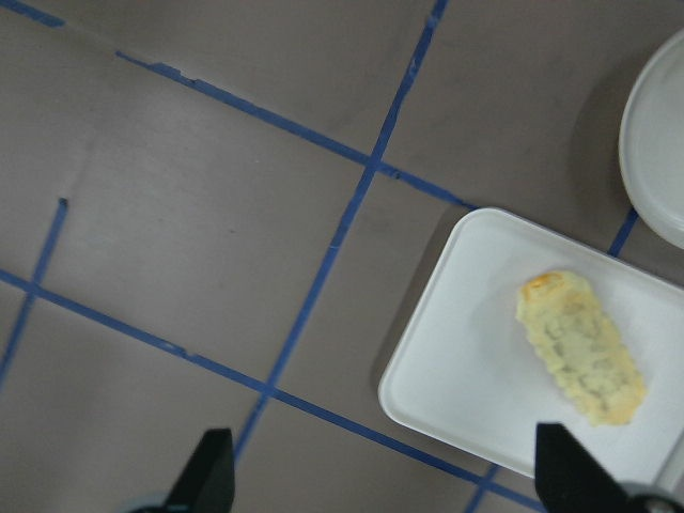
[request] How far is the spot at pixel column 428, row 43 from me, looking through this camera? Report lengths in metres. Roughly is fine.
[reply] It's 0.43 m away.
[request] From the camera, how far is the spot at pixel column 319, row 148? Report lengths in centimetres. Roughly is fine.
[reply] Depth: 45 cm.
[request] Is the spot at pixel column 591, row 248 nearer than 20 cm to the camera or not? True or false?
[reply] False
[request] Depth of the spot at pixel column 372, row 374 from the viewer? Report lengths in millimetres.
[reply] Around 476 mm.
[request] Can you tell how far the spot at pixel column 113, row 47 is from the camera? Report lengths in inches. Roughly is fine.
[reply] It's about 17 in away.
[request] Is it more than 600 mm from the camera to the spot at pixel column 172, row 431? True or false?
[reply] False
